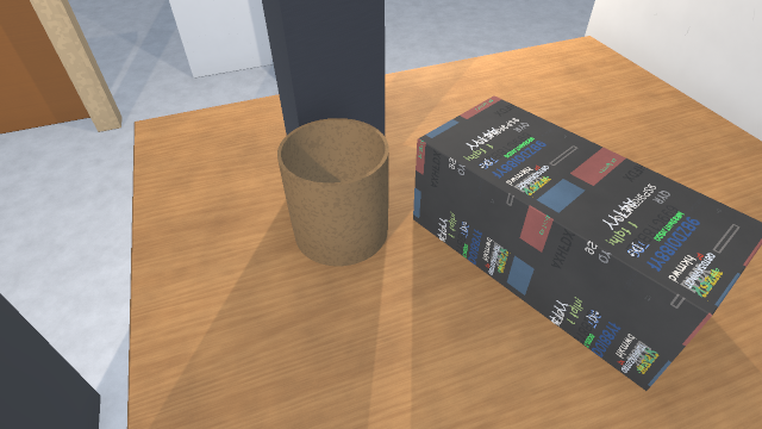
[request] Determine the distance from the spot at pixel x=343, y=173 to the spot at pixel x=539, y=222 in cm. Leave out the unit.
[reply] 21.7
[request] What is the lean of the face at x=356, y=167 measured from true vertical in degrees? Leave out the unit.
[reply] 0
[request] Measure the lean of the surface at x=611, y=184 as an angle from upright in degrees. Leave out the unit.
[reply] 90
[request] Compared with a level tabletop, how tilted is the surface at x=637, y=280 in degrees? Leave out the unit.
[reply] 90
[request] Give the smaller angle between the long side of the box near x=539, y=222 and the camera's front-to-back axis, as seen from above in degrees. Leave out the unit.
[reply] 42
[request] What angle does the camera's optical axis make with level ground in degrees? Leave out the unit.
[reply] 44
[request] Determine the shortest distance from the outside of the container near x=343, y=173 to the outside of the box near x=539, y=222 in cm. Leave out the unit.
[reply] 2.7
